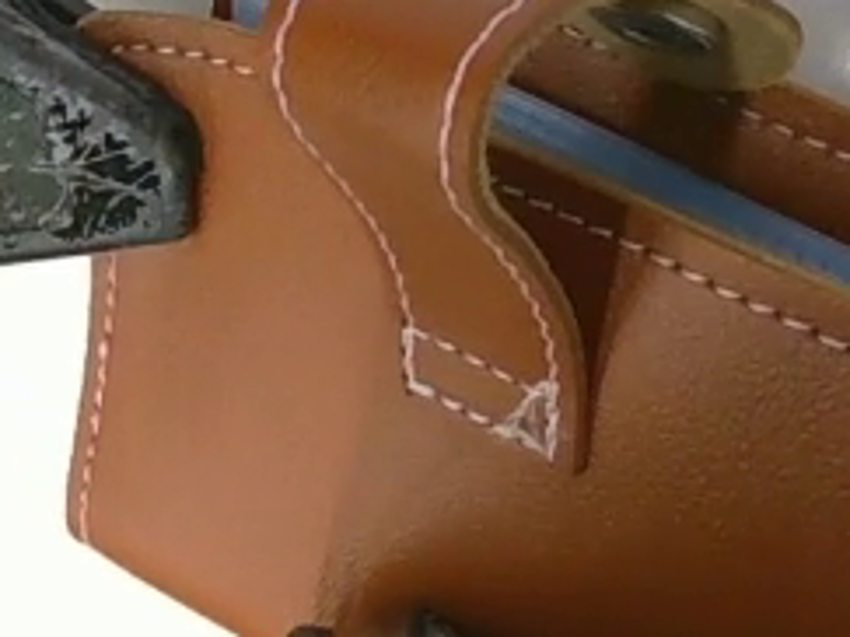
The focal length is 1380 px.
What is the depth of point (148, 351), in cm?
15.1
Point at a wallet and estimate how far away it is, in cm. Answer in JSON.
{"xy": [802, 453], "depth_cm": 10.8}
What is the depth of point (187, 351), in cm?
14.7
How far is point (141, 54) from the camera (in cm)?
13.4
